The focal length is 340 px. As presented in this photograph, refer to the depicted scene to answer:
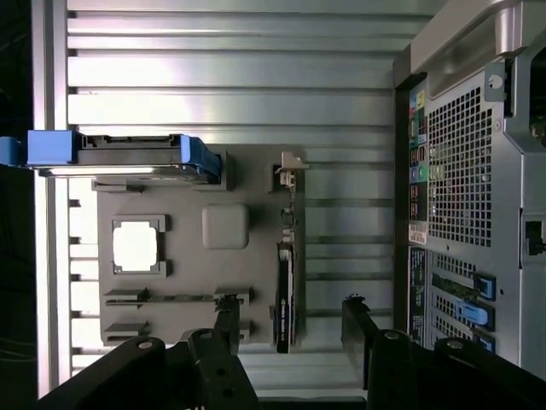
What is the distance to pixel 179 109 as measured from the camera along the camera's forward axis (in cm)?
35.7

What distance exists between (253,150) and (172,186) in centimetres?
9.3

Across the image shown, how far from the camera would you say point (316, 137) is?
358mm

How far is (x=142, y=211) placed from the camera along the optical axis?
35.0cm

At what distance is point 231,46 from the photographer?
0.355 meters

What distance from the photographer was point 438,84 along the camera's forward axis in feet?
0.946

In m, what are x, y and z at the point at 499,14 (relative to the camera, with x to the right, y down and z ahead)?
(0.139, -0.118, 0.202)

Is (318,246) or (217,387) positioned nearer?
(217,387)

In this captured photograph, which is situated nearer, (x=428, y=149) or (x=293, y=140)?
(x=428, y=149)

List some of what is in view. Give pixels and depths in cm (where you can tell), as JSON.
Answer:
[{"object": "pale metal bracket", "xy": [292, 170]}, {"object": "tray", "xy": [188, 197], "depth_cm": 35.2}, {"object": "thin dark card", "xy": [284, 294], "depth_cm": 28.0}, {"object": "processor", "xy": [137, 247], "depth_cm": 33.7}]

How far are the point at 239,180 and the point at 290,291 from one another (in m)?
0.133

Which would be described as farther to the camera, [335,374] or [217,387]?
[335,374]

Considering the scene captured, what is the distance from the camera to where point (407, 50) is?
0.312 metres

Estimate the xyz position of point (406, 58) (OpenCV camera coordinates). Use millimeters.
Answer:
(127, -142, 314)

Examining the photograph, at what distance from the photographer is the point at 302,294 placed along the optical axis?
0.359 meters

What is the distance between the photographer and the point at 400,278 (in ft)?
1.137

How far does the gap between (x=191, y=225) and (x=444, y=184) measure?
0.243 metres

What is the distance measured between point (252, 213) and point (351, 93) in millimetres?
166
